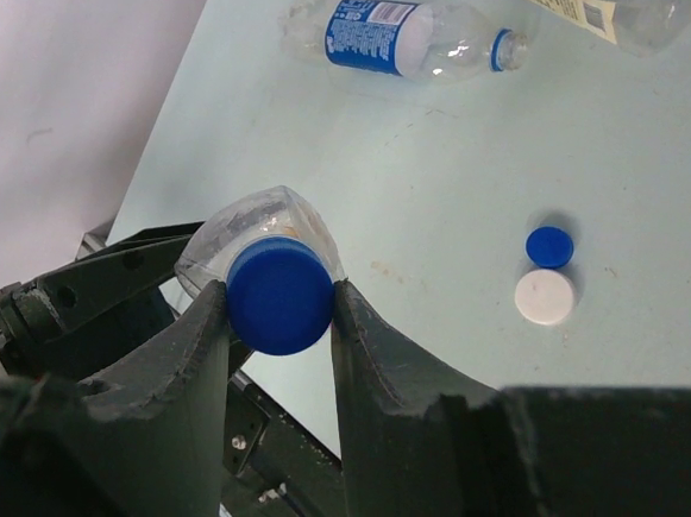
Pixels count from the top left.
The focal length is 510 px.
Query: the small blue bottle cap at x=551, y=244 how wide
Result: About 3.0 cm.
Query: How far does the white cap at x=544, y=291 lie from the point of view of this shot?
Result: About 36.1 cm.
